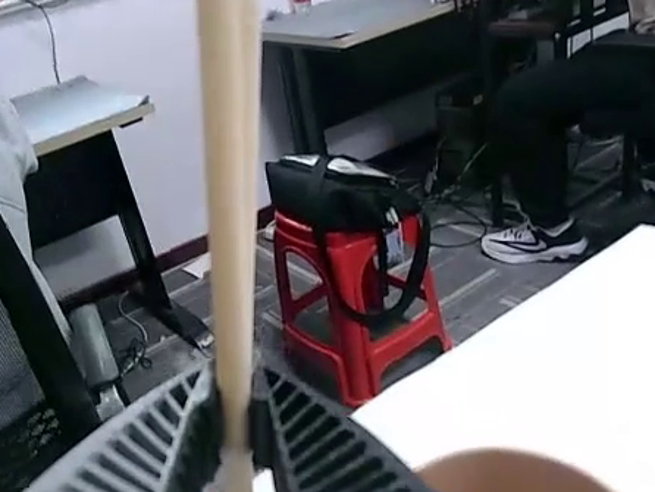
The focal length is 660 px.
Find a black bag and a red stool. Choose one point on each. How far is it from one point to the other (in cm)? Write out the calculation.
Black bag: pixel (334, 194), depth ≈ 138.4 cm
Red stool: pixel (357, 356), depth ≈ 146.6 cm
Offset in the image plane ≈ 35.5 cm
Depth offset = 146.6 − 138.4 = 8.2 cm
Distance = √(offset in the image plane² + depth offset²) = √(35.5² + 8.2²) = 36.4 cm
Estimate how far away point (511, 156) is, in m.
1.900
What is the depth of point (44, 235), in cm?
183.0
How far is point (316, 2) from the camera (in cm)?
233.7
